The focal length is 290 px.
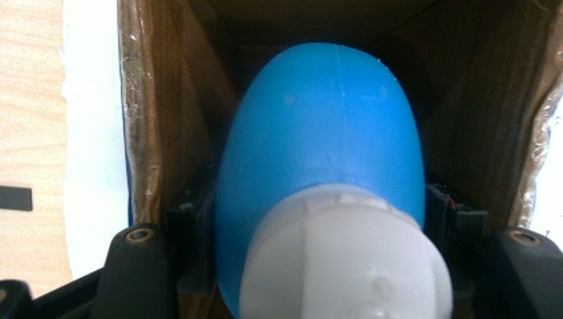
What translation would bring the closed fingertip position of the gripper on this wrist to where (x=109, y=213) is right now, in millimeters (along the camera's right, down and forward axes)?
(-157, 38, 132)

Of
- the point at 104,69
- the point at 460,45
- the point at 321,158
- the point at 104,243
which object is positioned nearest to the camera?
the point at 321,158

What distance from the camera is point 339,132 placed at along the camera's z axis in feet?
0.218

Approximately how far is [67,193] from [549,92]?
1.000 ft

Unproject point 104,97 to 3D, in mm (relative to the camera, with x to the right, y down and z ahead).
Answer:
(-142, -50, 229)

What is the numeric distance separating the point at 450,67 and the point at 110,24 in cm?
23.5

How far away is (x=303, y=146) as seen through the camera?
6.6 centimetres

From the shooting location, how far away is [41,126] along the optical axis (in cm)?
24.3

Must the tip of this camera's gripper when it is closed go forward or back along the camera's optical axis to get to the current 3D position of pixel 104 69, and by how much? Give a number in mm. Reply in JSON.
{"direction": "forward", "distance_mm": 112}

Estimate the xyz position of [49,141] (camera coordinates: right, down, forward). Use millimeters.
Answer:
(-199, -16, 245)

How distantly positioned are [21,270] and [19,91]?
0.539 ft

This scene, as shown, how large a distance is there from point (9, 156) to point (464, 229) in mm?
333

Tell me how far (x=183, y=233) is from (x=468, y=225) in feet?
0.220

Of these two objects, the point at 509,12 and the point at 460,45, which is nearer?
the point at 509,12

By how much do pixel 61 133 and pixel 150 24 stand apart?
9.57 inches

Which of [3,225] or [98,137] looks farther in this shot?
[3,225]

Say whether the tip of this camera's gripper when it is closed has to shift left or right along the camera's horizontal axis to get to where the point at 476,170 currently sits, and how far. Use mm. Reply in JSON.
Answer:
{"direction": "right", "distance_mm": 41}

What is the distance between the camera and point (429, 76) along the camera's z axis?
99 mm

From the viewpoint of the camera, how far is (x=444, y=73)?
0.350 ft

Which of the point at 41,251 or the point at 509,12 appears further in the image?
the point at 41,251

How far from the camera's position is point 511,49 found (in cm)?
7.6

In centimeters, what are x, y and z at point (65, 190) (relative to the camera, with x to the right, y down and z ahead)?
(-18.3, 2.6, 24.2)

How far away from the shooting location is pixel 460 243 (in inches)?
2.71

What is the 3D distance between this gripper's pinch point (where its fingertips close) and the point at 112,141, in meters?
0.193

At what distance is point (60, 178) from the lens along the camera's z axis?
251mm

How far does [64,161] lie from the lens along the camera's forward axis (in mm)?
248

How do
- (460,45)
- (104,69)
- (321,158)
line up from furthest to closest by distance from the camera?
(104,69) > (460,45) > (321,158)
